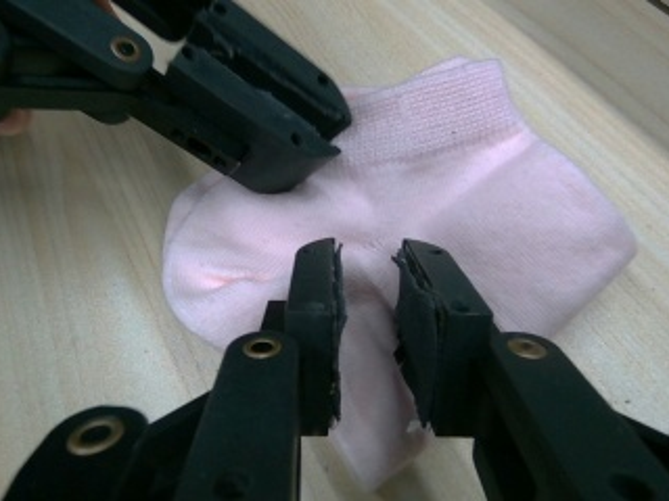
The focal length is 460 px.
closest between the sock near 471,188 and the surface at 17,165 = the sock near 471,188
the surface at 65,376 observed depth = 11.9 centimeters
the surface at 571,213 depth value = 8.9 centimeters
